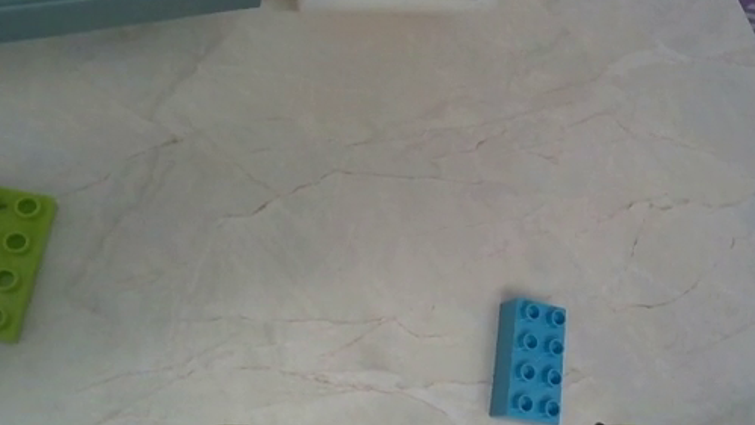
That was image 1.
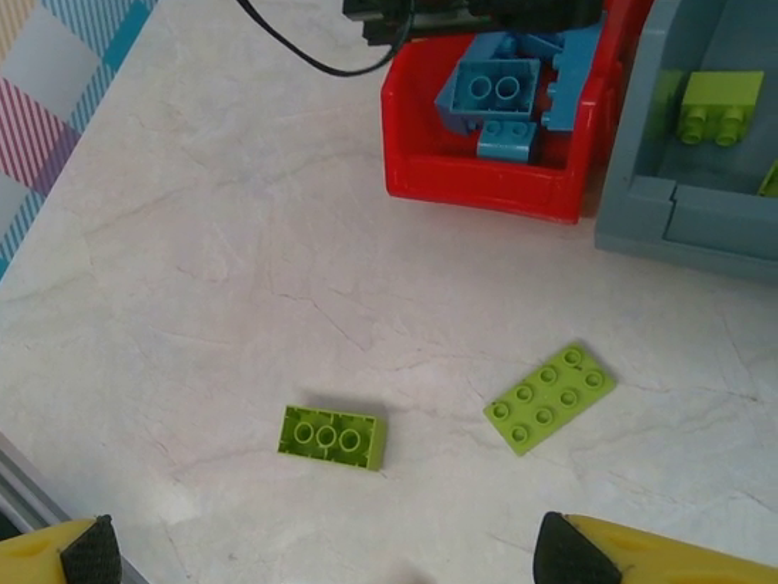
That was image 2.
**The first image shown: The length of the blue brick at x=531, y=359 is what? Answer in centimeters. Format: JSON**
{"estimate_cm": 6.2}

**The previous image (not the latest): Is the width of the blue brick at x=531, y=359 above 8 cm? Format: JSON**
{"estimate": false}

